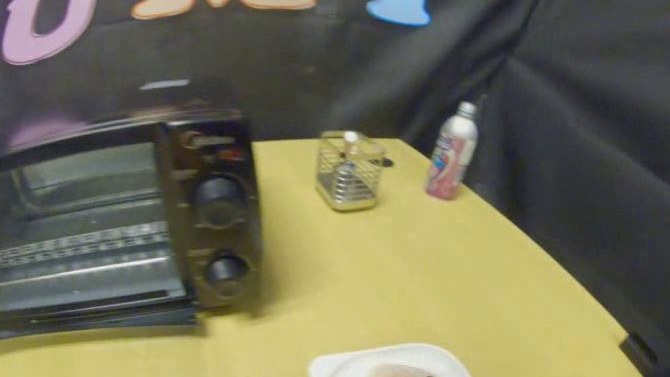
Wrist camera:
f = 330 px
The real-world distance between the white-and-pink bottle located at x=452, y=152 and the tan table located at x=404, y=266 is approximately 0.25 m.
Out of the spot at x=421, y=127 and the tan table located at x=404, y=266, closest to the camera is the tan table located at x=404, y=266.
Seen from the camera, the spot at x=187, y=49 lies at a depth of 0.56 m.
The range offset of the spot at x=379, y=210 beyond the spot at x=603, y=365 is 0.26 m.
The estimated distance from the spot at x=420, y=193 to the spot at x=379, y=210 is 0.12 m.
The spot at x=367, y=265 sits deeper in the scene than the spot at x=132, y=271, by 0.10 m.
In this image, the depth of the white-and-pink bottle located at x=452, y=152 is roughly 0.52 m.
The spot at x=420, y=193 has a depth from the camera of 0.57 m.
